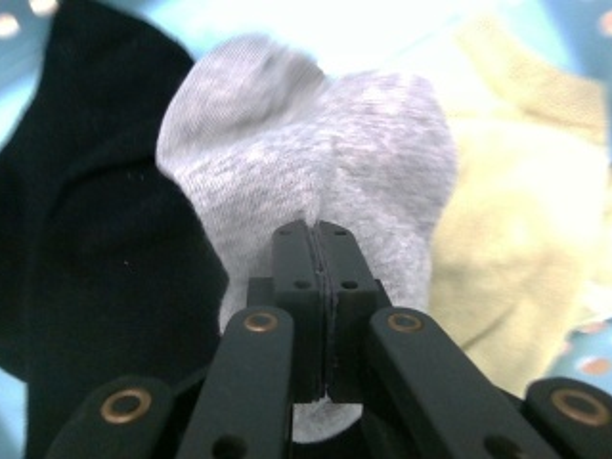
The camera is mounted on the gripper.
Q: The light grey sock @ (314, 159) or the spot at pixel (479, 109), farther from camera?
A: The spot at pixel (479, 109)
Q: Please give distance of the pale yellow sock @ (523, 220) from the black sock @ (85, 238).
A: 15.8 cm
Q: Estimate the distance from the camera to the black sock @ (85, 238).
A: 14.0 cm
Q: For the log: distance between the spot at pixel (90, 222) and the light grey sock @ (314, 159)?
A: 8.6 cm
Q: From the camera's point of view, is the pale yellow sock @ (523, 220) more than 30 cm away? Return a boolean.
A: False
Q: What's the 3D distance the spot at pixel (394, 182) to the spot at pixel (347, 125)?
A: 2.0 cm
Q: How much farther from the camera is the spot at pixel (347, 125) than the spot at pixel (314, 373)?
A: 3.2 cm
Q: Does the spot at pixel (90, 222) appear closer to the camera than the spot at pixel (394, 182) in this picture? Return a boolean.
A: False
